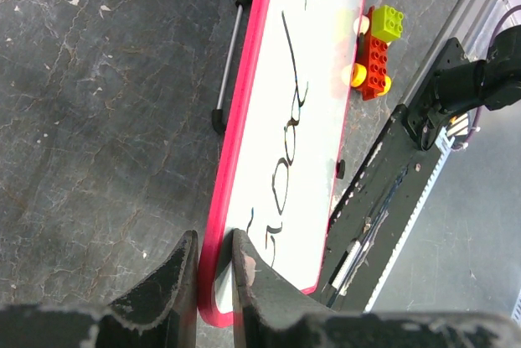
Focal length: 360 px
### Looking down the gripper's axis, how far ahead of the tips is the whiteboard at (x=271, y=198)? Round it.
around 0.03m

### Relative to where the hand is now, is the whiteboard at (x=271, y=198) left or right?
right

